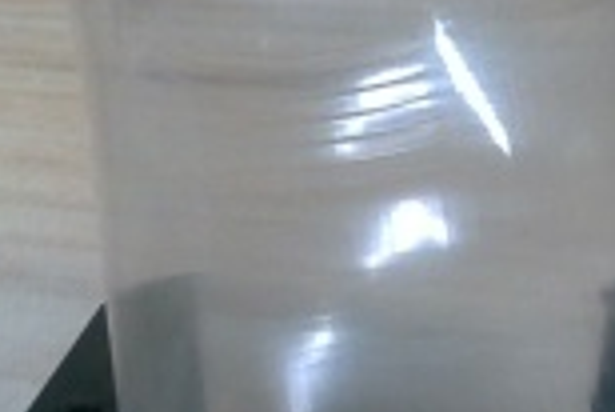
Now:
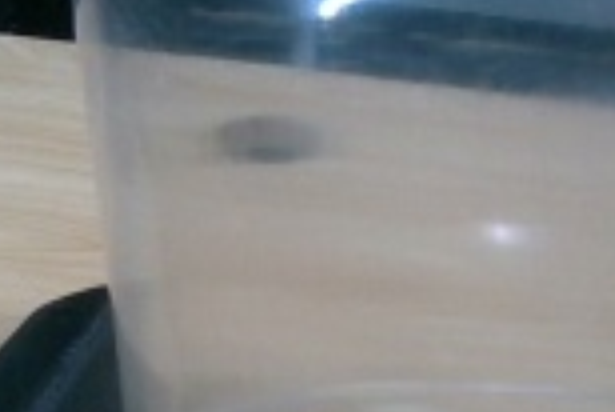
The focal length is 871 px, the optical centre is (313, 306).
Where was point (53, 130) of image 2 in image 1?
out of view
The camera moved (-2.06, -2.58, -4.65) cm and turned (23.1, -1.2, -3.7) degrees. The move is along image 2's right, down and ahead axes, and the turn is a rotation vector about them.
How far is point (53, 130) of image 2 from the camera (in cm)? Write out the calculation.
Match in image 1: out of view, so can't triangulate
Depth by eye ≈ 39.5 cm
